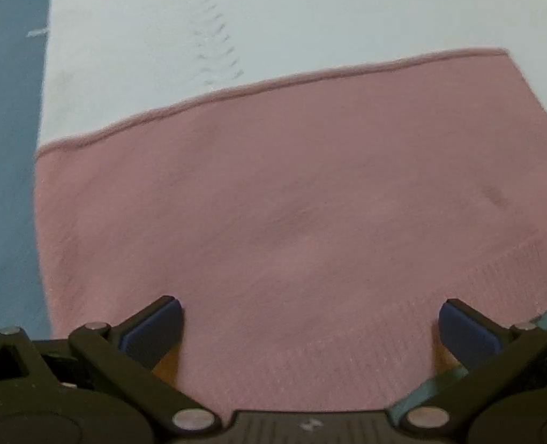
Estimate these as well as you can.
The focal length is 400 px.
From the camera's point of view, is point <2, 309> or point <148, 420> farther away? point <2, 309>
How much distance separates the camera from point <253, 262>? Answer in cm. approximately 16.5 cm
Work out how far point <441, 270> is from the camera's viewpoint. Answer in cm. approximately 17.0 cm
